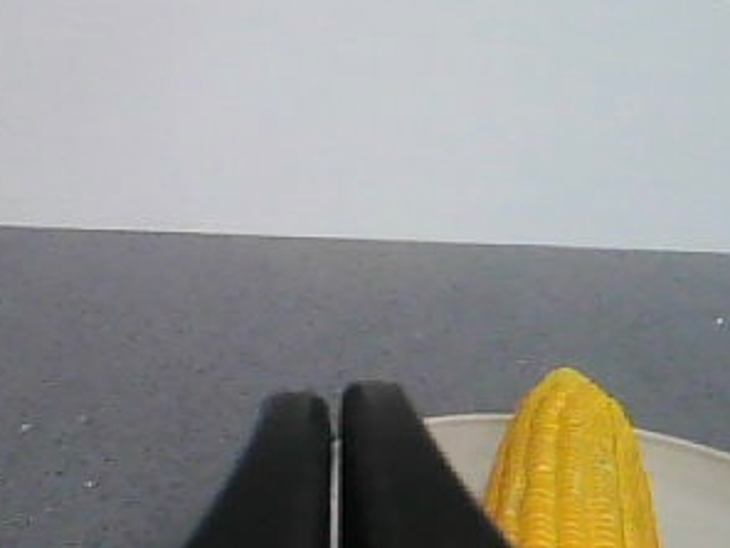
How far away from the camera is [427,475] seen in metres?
0.097

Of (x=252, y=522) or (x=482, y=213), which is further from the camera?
(x=482, y=213)

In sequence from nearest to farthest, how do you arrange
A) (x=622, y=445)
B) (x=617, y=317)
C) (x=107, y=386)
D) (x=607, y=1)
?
(x=622, y=445)
(x=107, y=386)
(x=617, y=317)
(x=607, y=1)

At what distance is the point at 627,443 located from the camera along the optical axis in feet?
1.246

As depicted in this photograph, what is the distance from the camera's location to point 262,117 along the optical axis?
2.294ft

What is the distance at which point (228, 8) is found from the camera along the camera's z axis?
2.226ft

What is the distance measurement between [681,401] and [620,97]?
24.3 cm

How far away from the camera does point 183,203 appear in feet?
2.338

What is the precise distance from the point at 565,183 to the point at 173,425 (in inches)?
13.46

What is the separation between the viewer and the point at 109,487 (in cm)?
41.0

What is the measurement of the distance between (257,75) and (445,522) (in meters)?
0.620

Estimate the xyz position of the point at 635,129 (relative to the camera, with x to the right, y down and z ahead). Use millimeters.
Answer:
(157, -84, 710)

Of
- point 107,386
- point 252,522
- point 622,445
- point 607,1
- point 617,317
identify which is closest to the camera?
point 252,522

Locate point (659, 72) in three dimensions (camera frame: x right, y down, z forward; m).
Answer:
(0.170, -0.116, 0.699)

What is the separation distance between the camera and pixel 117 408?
1.528ft

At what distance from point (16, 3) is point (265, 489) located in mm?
628

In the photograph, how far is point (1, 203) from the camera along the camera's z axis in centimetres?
70.6

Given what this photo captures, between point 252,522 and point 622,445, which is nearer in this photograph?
point 252,522

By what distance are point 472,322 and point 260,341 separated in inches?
4.13

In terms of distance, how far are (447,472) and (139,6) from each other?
0.615 m

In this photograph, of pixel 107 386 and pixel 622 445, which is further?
pixel 107 386

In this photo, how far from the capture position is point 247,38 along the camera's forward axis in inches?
26.94

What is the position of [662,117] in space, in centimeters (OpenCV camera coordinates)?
(17.2, -9.1, 70.8)
